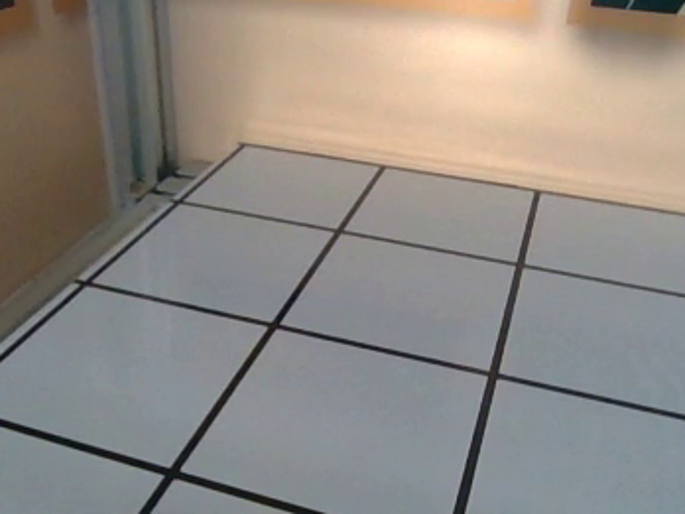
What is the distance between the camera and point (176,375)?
0.319 m
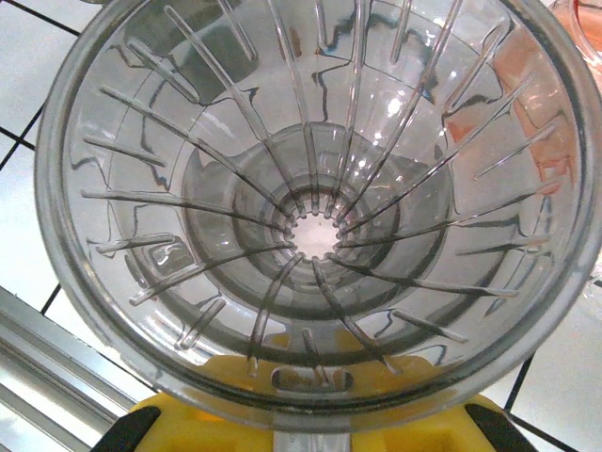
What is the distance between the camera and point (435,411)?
0.060 m
